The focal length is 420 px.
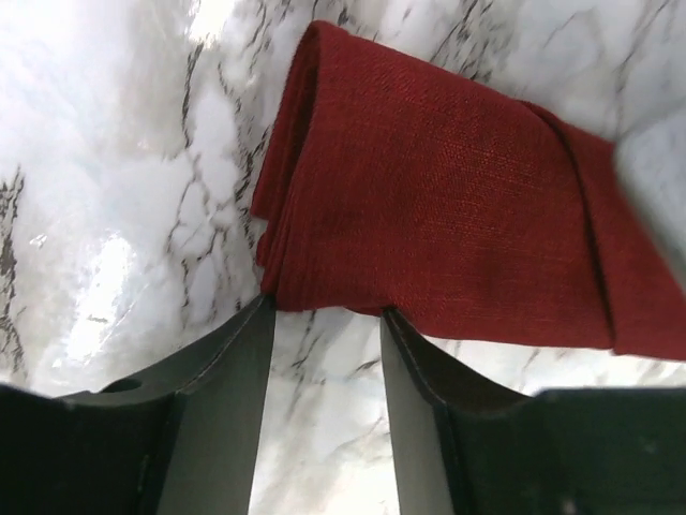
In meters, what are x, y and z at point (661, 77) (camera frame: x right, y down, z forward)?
(0.135, -0.079, 0.178)

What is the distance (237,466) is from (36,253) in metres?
0.09

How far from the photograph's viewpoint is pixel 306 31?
11.8 cm

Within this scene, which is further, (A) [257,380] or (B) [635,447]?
(A) [257,380]

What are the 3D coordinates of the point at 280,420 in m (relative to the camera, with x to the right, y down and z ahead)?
(-0.027, 0.065, 0.173)

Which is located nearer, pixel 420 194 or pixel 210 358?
pixel 210 358

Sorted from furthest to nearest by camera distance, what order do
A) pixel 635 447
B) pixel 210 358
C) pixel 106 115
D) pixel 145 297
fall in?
pixel 145 297, pixel 106 115, pixel 210 358, pixel 635 447

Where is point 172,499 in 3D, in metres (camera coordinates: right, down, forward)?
(-0.027, 0.036, 0.064)

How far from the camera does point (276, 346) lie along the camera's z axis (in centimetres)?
16.1

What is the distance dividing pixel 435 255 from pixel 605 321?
9.6cm

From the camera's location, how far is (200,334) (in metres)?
0.15

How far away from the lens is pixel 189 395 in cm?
7.1

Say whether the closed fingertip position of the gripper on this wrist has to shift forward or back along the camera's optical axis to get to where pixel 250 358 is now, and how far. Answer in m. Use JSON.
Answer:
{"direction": "back", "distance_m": 0.043}

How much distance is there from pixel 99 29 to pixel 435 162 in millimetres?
103

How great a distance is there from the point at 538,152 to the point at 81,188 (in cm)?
14.7

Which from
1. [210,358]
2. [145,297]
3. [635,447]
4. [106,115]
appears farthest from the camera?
[145,297]

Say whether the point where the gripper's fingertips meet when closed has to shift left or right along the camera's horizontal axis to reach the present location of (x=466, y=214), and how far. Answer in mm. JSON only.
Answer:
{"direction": "right", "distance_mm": 48}

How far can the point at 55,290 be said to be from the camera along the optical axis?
0.424ft

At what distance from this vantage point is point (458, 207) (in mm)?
142

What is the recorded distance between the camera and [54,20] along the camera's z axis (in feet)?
0.35

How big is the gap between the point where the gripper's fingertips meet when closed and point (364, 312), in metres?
0.01

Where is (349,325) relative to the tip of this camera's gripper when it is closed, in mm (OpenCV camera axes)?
(8, 6, 19)

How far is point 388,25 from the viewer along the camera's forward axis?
5.33 inches

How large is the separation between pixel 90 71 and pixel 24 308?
0.243 feet

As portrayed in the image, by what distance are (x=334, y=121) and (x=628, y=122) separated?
0.14 m

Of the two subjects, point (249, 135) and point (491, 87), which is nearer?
point (249, 135)

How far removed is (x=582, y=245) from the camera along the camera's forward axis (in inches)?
6.51
